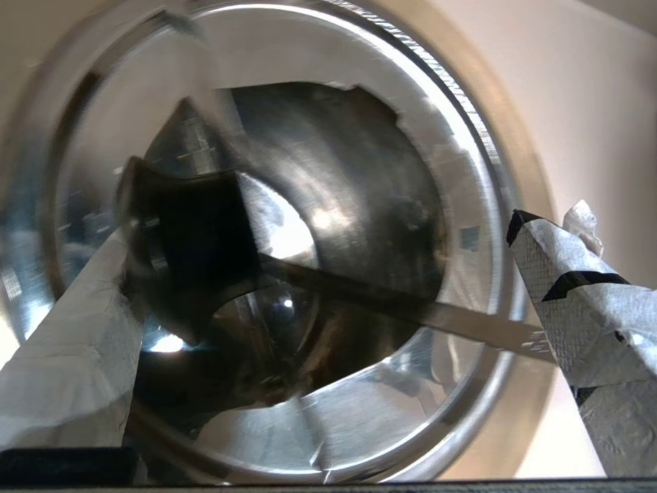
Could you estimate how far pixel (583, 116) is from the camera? 12.1 in.
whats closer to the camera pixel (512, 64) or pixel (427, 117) Pixel (427, 117).
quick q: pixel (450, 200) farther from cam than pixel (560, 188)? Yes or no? No.
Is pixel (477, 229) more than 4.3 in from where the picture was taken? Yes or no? Yes.
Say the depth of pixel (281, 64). 8.5 in.
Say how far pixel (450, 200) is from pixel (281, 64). 4.4 in.
